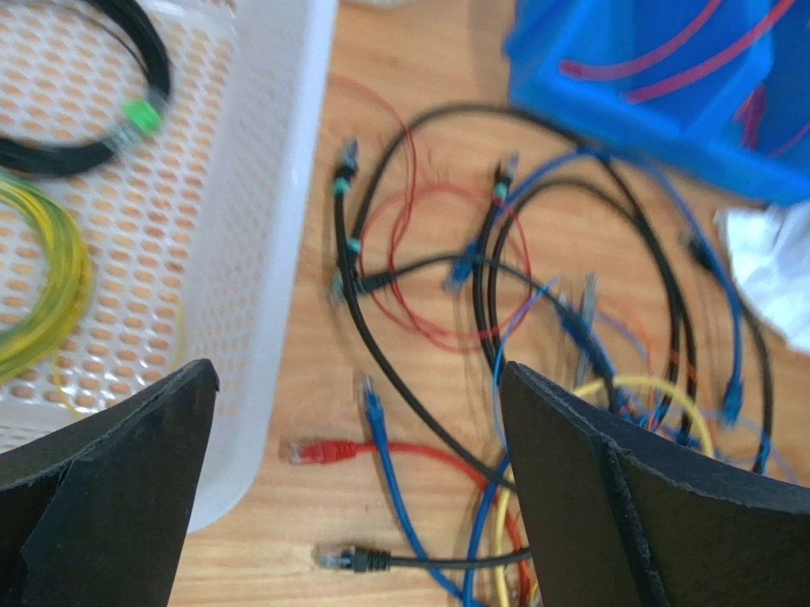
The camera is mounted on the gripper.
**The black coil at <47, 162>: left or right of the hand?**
left

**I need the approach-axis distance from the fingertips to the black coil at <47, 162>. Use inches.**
7 in

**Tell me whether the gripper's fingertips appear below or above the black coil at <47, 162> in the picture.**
below

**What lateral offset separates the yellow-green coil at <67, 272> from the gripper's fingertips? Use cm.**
16 cm to the left

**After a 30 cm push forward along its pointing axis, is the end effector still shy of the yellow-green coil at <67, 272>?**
nope

